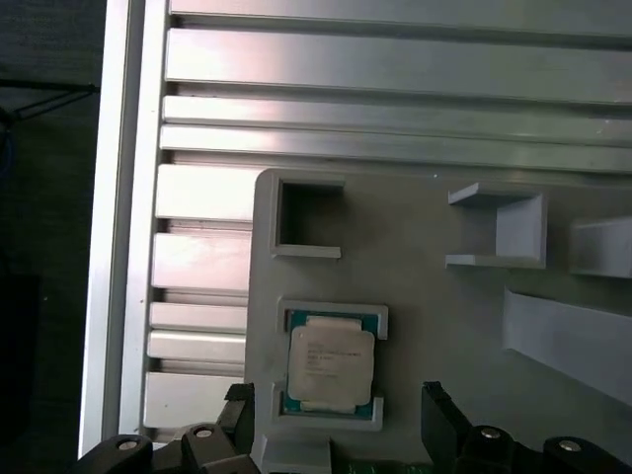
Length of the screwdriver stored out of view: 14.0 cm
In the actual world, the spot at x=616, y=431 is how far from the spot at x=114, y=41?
The distance is about 36.0 centimetres.
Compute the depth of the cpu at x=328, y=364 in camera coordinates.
Approximately 20.0 centimetres.
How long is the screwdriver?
The screwdriver is 14.0 cm long.
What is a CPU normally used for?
It carries out the instructions of programs in a computer.
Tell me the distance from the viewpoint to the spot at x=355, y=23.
Roughly 22.7 centimetres.
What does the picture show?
A view from above a gripper shows a computer processor held in a grey fixture on a ridged metal surface.
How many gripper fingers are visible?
Two fingers
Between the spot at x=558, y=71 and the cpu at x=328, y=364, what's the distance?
Roughly 21.2 centimetres in a straight line.
